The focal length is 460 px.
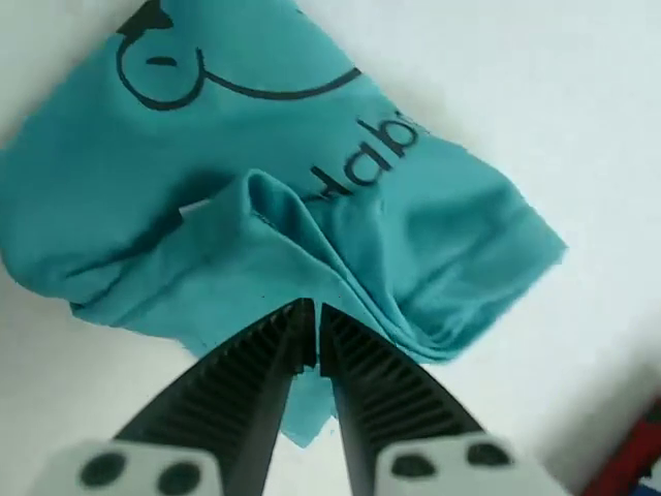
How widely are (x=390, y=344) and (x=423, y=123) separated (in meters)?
0.114

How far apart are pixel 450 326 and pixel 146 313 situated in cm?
10.9

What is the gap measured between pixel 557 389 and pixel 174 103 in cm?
19.8

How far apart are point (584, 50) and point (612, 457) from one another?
182 mm

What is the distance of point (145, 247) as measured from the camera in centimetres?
16.3

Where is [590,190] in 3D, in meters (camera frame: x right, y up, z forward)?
(0.110, 0.025, 0.205)

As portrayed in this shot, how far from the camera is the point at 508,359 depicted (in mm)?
204

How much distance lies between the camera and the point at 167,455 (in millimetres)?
73

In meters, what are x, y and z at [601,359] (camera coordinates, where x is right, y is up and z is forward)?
(0.118, -0.050, 0.211)

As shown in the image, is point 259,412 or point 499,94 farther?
point 499,94

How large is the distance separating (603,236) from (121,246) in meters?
0.198

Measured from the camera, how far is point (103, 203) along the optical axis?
0.160 m

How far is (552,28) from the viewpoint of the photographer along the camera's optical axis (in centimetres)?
19.9

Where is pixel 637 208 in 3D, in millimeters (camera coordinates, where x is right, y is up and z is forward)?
(133, 18, 209)

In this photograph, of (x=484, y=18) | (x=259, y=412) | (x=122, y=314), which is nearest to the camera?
(x=259, y=412)

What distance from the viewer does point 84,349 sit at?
18.1cm

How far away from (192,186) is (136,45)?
0.171 feet

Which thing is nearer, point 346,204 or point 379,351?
point 379,351

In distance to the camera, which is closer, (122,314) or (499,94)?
(122,314)

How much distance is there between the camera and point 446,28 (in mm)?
192

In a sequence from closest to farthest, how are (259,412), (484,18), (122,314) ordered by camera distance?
(259,412) < (122,314) < (484,18)

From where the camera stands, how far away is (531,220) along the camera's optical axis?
16.5 centimetres

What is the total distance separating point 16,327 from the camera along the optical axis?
0.580 feet
